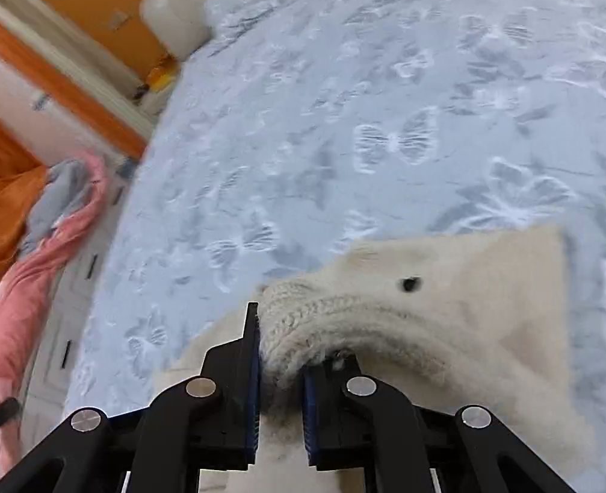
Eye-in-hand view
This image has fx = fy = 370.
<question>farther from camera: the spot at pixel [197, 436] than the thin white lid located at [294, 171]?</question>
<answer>Not in this picture.</answer>
<question>From where this photo was taken, how far away is the spot at pixel [176, 11]?</question>
<answer>Roughly 145.6 cm.</answer>
<question>how far apart the cream knitted garment located at [469, 318] and the spot at pixel [155, 267]</question>
<answer>Roughly 61.8 cm.</answer>
